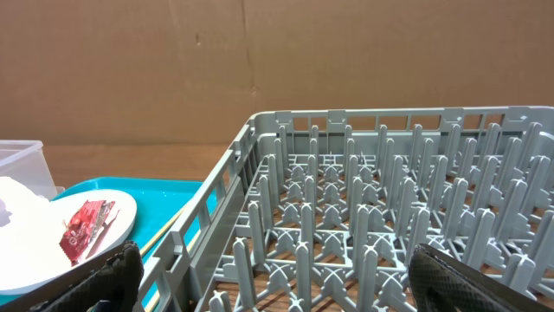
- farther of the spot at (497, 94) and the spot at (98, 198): The spot at (497, 94)
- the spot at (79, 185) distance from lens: 19 inches
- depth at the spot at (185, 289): 10 inches
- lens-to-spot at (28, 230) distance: 15 inches
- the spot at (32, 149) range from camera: 17 inches
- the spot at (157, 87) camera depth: 25 inches
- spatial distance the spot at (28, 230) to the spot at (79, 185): 5 inches
